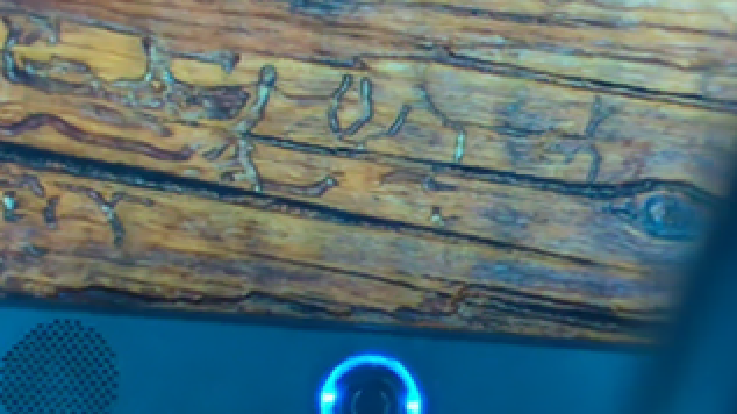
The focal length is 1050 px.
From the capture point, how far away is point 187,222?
438mm

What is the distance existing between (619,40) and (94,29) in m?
0.218

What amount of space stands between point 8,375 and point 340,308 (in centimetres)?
13.2

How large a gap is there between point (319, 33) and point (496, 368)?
0.158 m

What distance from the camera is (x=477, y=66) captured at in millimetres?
437

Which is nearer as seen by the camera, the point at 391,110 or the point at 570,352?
the point at 570,352

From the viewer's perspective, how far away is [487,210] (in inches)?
17.11

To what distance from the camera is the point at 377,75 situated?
17.22 inches

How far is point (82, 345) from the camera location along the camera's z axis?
14.95 inches

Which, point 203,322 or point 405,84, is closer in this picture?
point 203,322

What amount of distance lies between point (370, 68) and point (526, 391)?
0.489ft

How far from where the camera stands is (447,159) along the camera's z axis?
17.15 inches

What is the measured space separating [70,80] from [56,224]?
0.060 meters

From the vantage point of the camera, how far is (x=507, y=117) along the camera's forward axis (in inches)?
17.15

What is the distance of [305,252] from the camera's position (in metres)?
0.436

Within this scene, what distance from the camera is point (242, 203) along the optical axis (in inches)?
17.22

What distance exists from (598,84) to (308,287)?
5.77 inches

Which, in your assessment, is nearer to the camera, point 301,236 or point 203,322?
point 203,322

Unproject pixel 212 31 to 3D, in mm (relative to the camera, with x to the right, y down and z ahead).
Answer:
(-65, -73, 440)

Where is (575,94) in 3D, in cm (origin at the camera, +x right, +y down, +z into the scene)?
(8.6, -4.7, 43.5)

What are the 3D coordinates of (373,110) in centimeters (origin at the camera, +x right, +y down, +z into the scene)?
(0.2, -4.0, 43.7)
